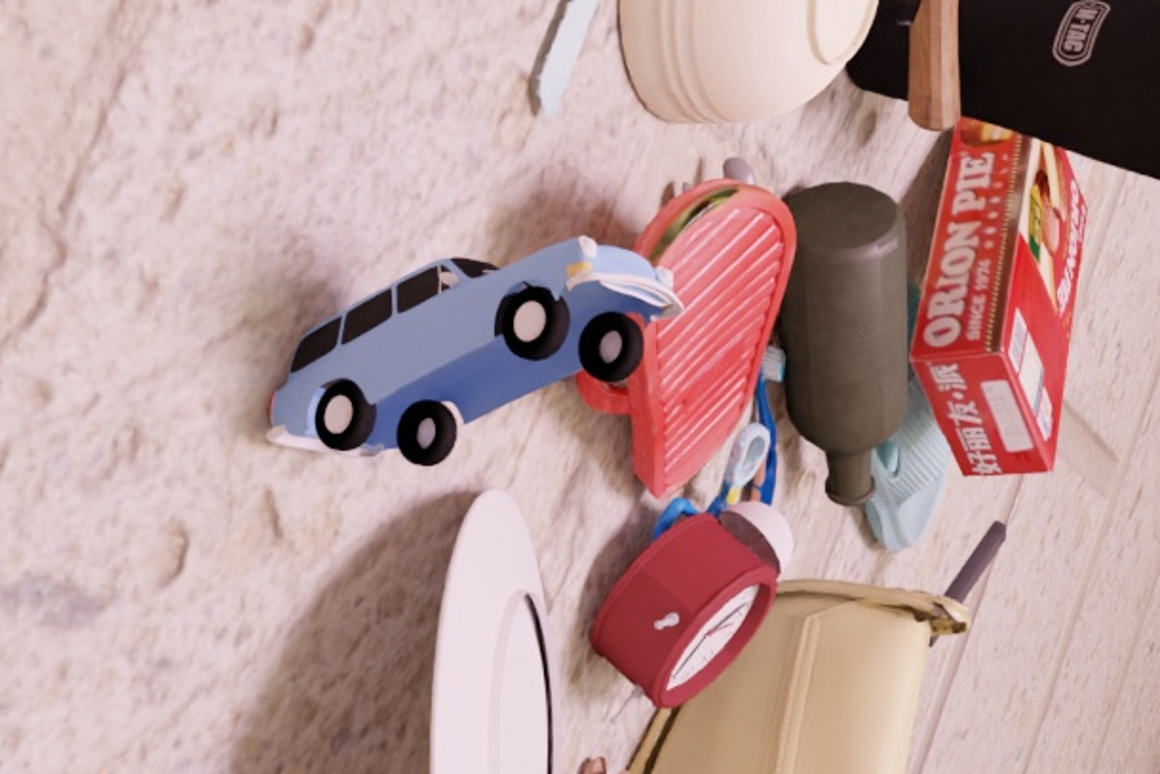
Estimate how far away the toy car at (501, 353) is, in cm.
60.1
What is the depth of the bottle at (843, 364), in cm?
98.9
